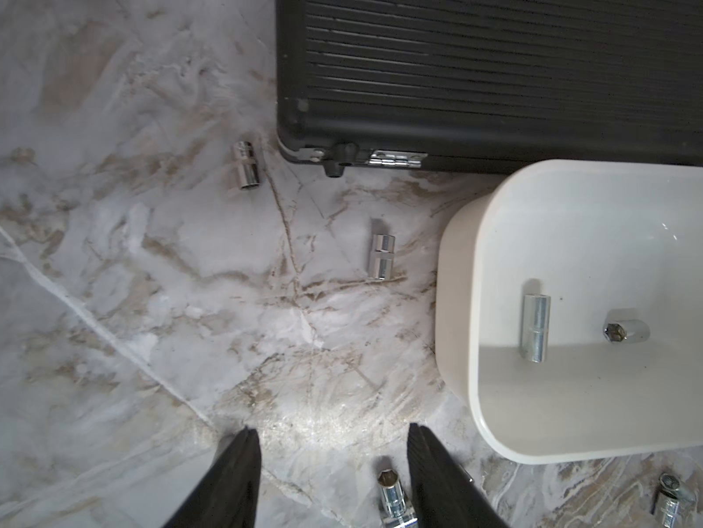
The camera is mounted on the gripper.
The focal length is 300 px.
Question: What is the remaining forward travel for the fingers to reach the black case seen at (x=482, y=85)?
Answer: about 11.7 cm

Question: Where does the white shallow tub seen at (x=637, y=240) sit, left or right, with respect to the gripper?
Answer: right

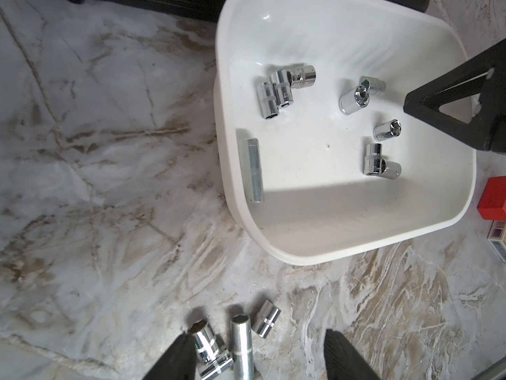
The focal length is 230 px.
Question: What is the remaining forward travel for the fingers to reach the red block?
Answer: about 24.2 cm

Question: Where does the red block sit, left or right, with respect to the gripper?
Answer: right

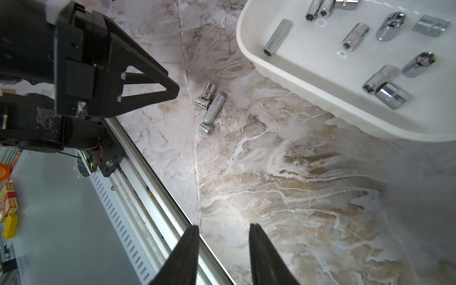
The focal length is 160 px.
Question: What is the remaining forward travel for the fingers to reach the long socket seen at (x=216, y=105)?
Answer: about 20.0 cm

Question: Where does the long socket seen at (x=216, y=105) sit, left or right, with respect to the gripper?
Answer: left

